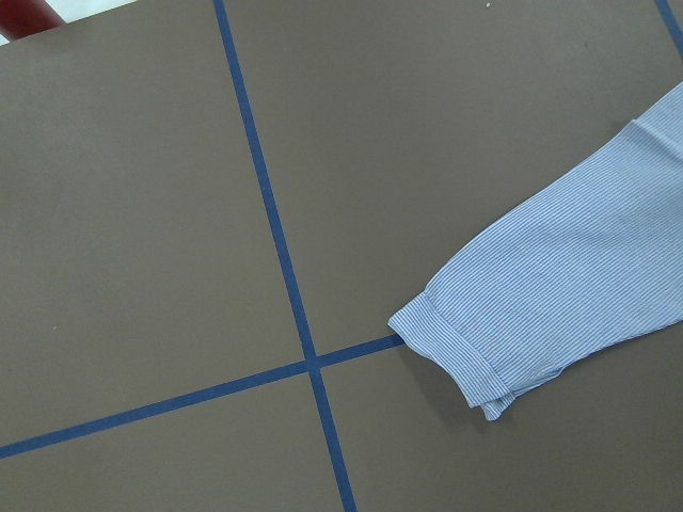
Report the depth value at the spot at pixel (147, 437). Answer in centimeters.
I'd say 42.7 centimeters.
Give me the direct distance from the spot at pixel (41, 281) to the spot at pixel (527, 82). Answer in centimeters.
I'd say 48.7 centimeters.
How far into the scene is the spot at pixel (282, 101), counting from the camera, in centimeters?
About 47.5 centimeters.
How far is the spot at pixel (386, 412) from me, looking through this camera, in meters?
About 0.415 meters from the camera.
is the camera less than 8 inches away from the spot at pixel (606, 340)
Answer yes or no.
No
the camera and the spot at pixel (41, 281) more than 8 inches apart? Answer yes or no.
Yes
